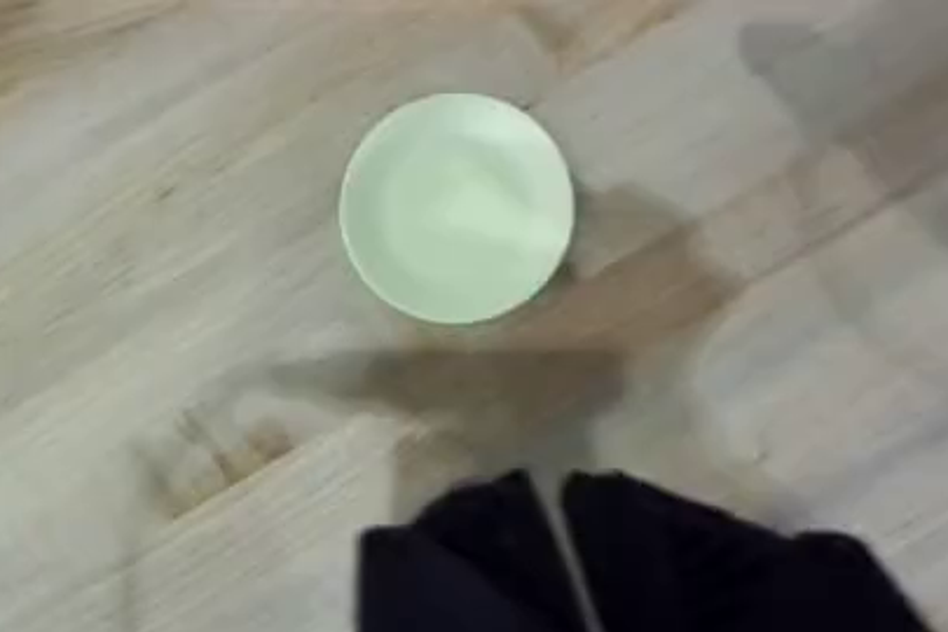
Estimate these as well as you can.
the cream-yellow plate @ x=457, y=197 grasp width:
0.11 m
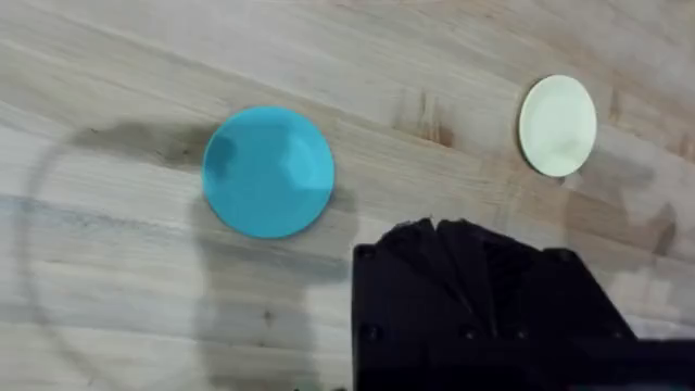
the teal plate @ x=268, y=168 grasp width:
0.11 m
